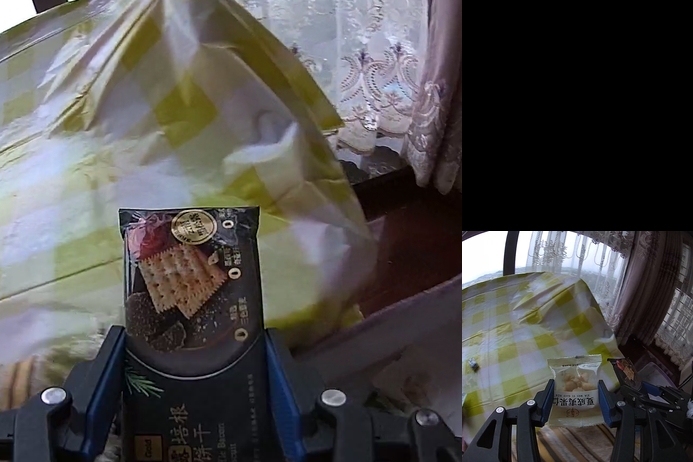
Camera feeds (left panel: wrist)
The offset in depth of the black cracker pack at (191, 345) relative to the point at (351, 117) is -848 millimetres.
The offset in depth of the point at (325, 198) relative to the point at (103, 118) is -108 millimetres.
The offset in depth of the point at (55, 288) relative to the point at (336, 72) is -650 millimetres.
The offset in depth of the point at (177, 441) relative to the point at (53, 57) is -325 millimetres.
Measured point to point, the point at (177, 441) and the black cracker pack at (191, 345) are 33 millimetres apart.
